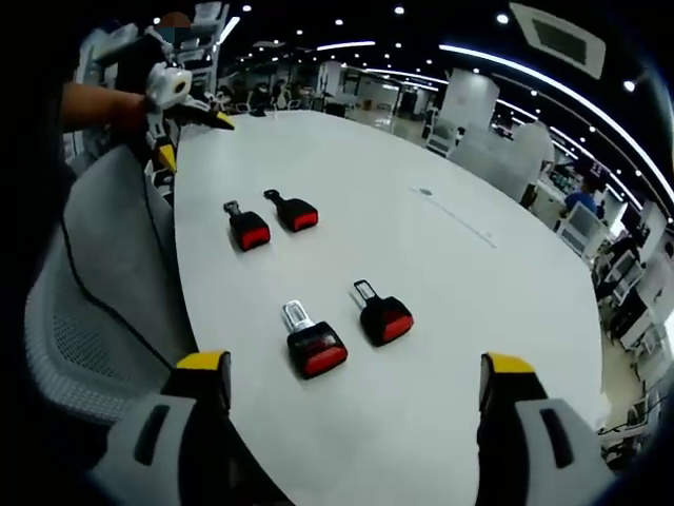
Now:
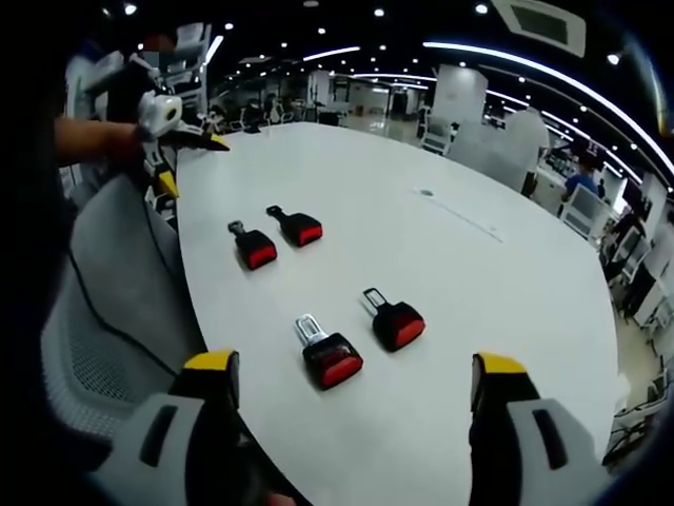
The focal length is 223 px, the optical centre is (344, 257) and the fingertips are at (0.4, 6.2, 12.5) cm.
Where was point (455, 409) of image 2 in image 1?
[444, 410]
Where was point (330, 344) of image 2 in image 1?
[315, 332]
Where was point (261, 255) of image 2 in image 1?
[254, 237]
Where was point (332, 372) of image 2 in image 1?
[315, 361]
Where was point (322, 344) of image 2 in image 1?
[308, 331]
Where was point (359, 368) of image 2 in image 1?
[344, 359]
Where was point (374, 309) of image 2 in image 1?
[363, 301]
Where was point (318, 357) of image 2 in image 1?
[302, 344]
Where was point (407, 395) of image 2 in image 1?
[390, 391]
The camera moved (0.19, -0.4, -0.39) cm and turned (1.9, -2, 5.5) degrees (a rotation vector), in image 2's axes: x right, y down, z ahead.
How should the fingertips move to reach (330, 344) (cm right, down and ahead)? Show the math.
Match in image 1: (315, 332)
Lens distortion: small
Corrected for the turn = (315, 332) rotated by (-1.9, 2, -5.5) degrees = (330, 342)
Parallax in y = 342 - 344 = -2 px, too small to triangulate
Depth ≈ 21.2 cm
Right of the camera ≈ -1.4 cm
Down from the camera ≈ 8.7 cm
Offset = (right, down, depth) - fingertips = (-1.4, 8.7, 21.2) - (0.4, 6.2, 12.5) = (-1.8, 2.5, 8.7) cm
Between the fingers? no
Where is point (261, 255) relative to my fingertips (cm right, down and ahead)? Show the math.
Match in image 1: (254, 237)
Lens distortion: small
Corrected for the turn = (254, 237) rotated by (-1.9, 2, -5.5) degrees = (262, 253)
Parallax in y = 253 - 255 = -2 px, too small to triangulate
Depth ≈ 31.2 cm
Right of the camera ≈ -12.1 cm
Down from the camera ≈ -0.3 cm
Offset = (right, down, depth) - fingertips = (-12.1, -0.3, 31.2) - (0.4, 6.2, 12.5) = (-12.5, -6.5, 18.7) cm
Between the fingers? no
